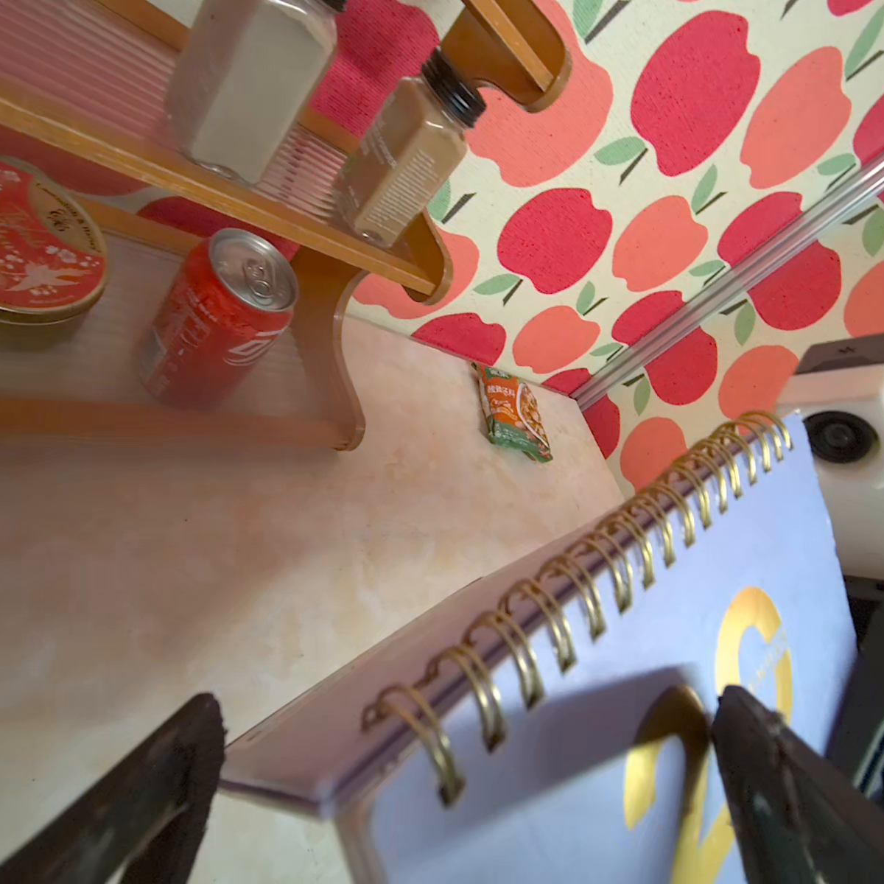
[request] Camera-to-red can range (cm)? No need to be exact. Digits only.
[reply] 27
